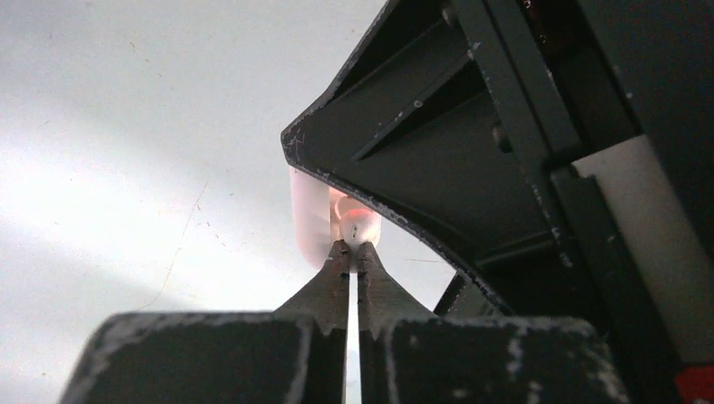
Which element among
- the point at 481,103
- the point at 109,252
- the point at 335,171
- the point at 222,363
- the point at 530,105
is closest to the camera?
the point at 222,363

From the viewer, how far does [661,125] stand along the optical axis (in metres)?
0.043

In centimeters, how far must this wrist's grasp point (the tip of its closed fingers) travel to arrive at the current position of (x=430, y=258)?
31.4

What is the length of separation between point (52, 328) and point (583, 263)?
472 millimetres

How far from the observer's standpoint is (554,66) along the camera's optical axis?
0.214ft

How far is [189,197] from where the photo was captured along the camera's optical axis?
362mm

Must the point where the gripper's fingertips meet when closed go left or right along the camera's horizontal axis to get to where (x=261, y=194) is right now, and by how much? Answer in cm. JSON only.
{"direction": "left", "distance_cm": 10.1}

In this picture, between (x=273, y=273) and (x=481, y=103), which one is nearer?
(x=481, y=103)

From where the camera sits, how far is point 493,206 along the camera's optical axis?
78 millimetres

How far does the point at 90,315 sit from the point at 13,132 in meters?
0.185

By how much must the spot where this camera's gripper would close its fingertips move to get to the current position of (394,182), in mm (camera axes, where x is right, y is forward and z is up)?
(11, -51, 25)

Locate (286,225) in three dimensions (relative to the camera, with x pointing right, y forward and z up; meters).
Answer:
(-0.079, 0.393, -0.025)

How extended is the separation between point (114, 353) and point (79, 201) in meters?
0.391

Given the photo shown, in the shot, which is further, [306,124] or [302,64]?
[302,64]

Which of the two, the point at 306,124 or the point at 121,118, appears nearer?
the point at 306,124

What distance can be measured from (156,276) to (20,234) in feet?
0.397

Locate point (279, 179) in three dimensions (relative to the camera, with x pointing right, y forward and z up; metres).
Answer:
(-0.084, 0.380, 0.024)

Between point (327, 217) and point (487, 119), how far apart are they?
3.19 inches

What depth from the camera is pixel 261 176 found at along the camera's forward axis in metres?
0.375

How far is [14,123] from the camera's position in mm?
313

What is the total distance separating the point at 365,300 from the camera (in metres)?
0.087

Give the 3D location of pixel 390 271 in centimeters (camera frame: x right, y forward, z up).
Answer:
(3.7, 43.7, -8.3)

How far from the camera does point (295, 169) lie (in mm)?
134

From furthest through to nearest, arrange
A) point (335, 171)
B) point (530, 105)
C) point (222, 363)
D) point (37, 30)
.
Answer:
point (37, 30) → point (335, 171) → point (530, 105) → point (222, 363)

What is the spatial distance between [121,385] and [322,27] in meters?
0.376

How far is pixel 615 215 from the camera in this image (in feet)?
0.160

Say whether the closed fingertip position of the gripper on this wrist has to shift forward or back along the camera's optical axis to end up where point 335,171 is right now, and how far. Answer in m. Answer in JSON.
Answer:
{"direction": "back", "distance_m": 0.036}
